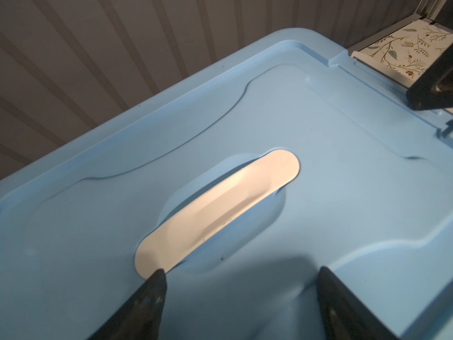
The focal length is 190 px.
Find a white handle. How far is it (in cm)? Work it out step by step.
Position in the image: (203, 217)
Opposite edges: (136, 268), (292, 153)
Apparent span = √((292 - 136)² + (268 - 153)²) = 194 px
Actual span ≈ 11.5 cm
Depth = focal length × actual span / apparent span = 190 × 11.5 / 194 = 11.3 cm
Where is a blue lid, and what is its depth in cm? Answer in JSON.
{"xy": [392, 209], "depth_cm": 10.7}
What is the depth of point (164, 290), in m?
0.09
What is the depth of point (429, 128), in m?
0.13
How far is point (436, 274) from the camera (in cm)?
9.2
